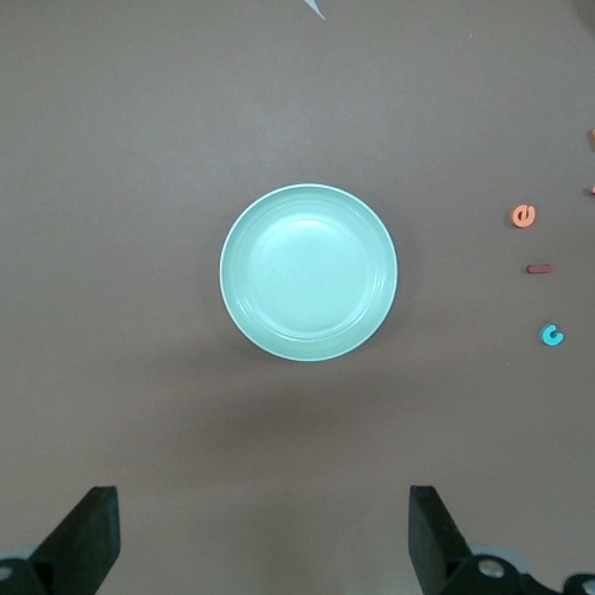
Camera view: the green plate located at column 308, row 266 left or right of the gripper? Right, I think.
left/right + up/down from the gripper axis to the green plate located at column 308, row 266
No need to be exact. Shift 2 cm right and 8 cm up.
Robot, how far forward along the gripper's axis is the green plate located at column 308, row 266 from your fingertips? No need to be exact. Approx. 41 cm.
